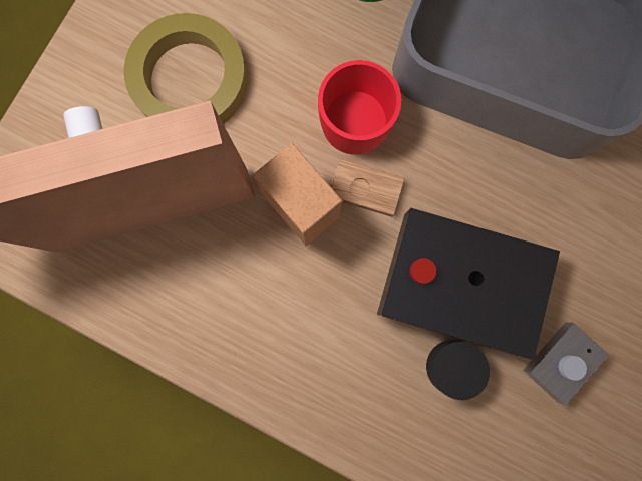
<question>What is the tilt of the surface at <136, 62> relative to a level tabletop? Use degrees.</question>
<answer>Roughly 0°</answer>
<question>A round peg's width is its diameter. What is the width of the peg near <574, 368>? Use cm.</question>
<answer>Roughly 2 cm</answer>
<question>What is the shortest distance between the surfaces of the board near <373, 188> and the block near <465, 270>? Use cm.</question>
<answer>Roughly 1 cm</answer>
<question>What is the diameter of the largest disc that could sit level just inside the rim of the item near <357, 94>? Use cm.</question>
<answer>Roughly 6 cm</answer>
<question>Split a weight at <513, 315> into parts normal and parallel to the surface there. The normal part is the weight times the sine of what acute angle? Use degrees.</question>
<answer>Roughly 90°</answer>
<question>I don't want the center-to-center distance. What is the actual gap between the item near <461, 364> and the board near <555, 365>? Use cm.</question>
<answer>Roughly 4 cm</answer>
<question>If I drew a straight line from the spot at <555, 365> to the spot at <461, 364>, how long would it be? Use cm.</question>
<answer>Roughly 9 cm</answer>
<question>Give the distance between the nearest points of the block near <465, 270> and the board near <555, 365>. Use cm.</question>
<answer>Roughly 1 cm</answer>
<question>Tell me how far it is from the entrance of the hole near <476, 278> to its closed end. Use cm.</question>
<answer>Roughly 3 cm</answer>
